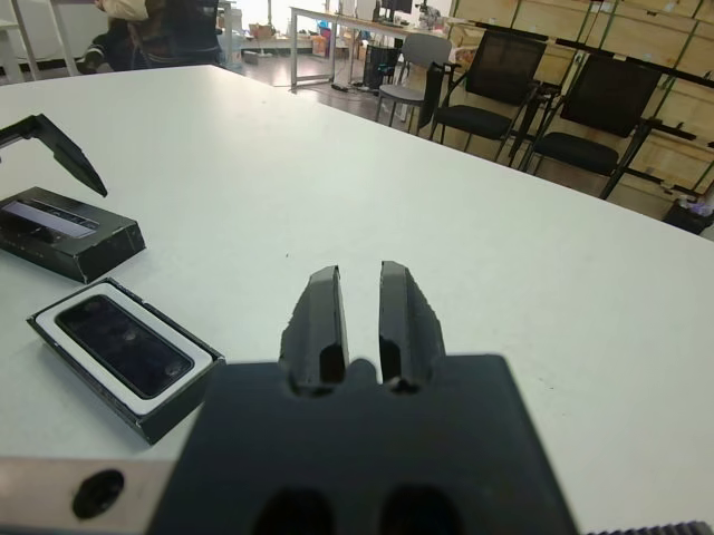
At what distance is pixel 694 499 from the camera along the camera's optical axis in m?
0.184

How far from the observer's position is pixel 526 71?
2.007 meters

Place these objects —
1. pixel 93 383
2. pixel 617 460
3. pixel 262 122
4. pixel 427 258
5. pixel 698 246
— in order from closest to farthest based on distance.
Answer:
pixel 93 383, pixel 617 460, pixel 427 258, pixel 698 246, pixel 262 122

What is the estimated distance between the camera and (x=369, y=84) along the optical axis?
3495 millimetres

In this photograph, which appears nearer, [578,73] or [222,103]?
[222,103]

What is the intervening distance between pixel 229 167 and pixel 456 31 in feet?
8.288

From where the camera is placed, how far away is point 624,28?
5.578ft

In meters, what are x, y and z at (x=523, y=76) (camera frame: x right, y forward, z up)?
(0.951, 2.017, 1.286)

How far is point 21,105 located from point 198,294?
552mm

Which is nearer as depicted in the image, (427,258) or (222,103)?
(427,258)

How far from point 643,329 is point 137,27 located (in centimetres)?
251.3

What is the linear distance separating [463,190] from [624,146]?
82.14 inches

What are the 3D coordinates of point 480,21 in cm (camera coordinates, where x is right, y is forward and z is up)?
(73.2, 214.9, 173.5)

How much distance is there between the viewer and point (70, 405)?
0.173 metres

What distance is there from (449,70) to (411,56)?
0.276 metres

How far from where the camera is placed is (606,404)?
0.228 m

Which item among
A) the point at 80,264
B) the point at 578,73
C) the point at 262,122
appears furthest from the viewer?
the point at 578,73

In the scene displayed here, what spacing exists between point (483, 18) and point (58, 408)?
9.241 feet

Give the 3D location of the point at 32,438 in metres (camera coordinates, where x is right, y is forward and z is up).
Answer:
(-0.166, 0.157, -0.076)

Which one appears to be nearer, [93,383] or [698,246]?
[93,383]

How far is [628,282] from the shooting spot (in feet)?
1.155

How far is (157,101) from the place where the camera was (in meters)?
0.585

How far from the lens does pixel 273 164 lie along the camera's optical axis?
0.453 meters
